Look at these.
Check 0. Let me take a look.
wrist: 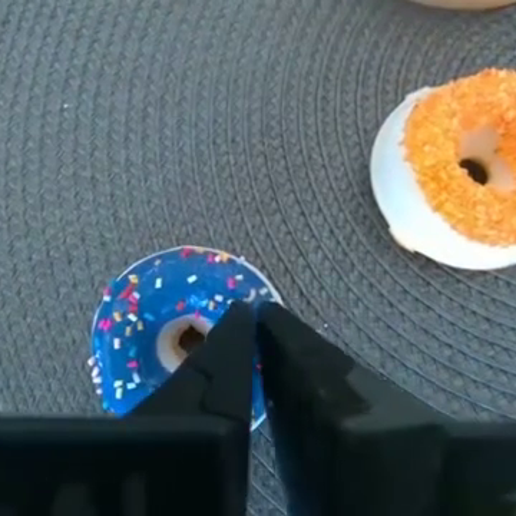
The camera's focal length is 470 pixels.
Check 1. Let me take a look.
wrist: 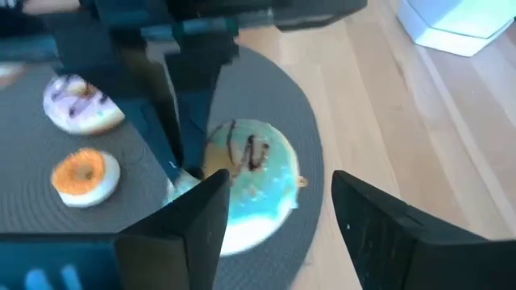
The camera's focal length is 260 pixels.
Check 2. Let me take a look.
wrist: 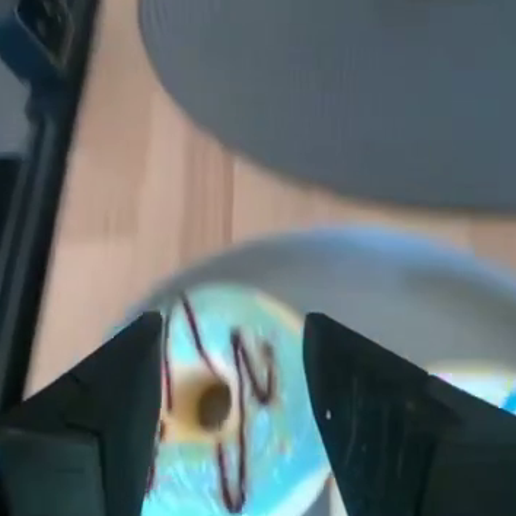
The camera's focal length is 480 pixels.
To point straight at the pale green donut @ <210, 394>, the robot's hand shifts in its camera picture down.
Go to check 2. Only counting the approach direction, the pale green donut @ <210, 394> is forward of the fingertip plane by 1 inch.
